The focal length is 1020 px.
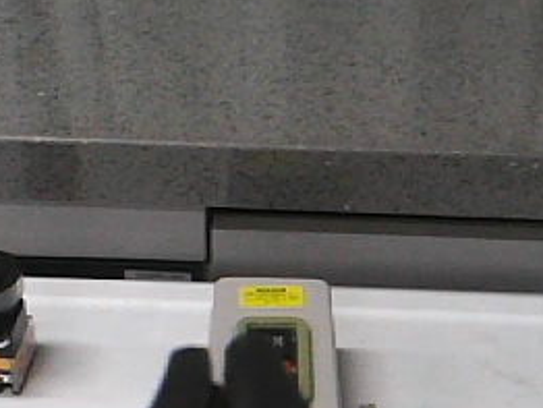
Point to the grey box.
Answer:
(278, 351)

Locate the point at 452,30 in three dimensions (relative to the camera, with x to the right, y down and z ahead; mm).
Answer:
(114, -110, 645)

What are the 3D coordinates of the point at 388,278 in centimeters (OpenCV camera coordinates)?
(6.5, 4.2, 58.1)

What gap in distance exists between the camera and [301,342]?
46.3 centimetres

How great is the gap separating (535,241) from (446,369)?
0.090 m

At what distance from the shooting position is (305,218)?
56.3 cm

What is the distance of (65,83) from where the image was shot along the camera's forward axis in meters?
0.572

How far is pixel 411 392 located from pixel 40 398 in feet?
0.597

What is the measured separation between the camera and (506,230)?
1.836ft

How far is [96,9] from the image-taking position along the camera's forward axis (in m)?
0.662

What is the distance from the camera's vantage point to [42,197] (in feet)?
1.772

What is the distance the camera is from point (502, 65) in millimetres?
604

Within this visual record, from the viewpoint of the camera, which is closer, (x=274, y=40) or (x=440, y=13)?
(x=274, y=40)

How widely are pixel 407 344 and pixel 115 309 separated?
0.517ft

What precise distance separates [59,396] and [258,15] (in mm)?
283

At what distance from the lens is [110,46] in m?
0.615

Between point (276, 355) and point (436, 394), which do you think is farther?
point (436, 394)
